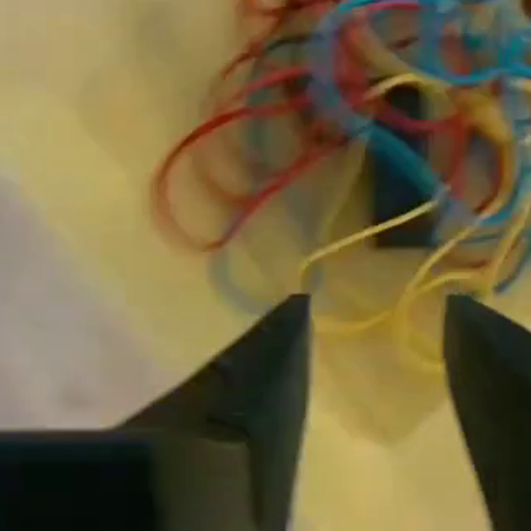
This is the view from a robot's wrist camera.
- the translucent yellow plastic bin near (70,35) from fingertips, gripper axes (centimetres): left by 10.3, up by 5.4, forward by 10.1
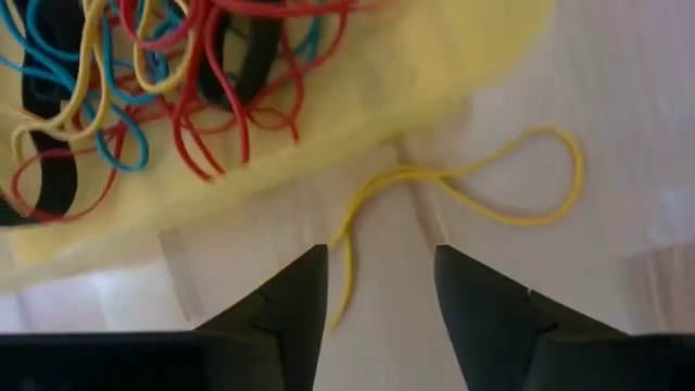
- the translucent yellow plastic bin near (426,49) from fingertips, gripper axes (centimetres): right by 1.9, up by 6.3, forward by 4.9
